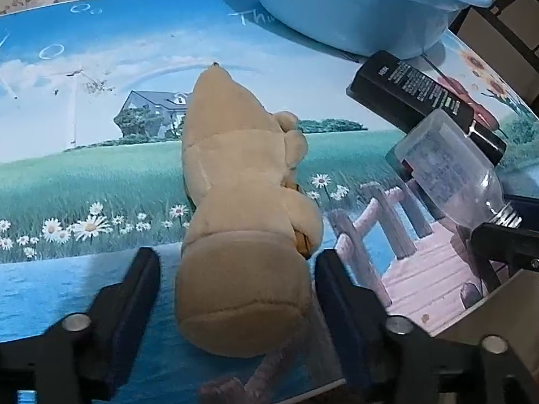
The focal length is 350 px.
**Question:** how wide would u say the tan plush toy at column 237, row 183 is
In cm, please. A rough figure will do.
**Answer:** Something like 5 centimetres.

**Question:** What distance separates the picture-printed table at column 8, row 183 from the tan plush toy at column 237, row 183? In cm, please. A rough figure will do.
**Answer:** 12 centimetres or so.

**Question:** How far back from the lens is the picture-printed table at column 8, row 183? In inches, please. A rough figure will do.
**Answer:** 6 inches from the camera.

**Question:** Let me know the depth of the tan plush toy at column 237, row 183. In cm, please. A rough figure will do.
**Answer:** Somewhere near 12 centimetres.

